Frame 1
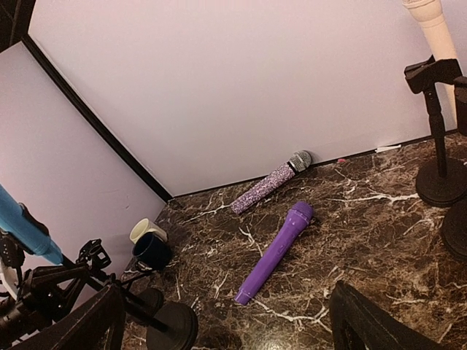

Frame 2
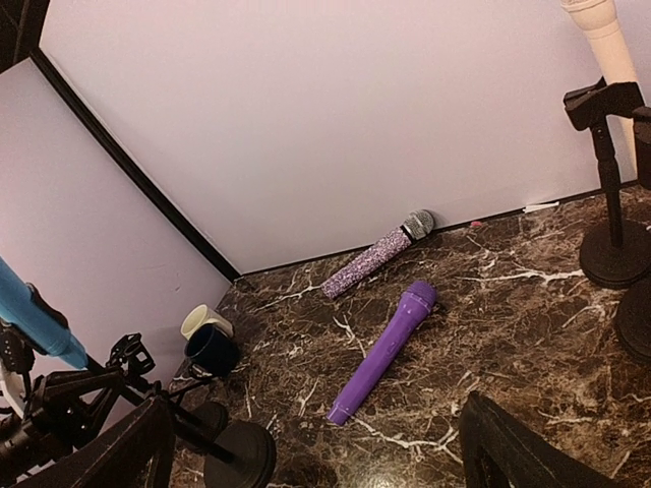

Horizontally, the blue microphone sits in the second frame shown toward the left.
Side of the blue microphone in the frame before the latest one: left.
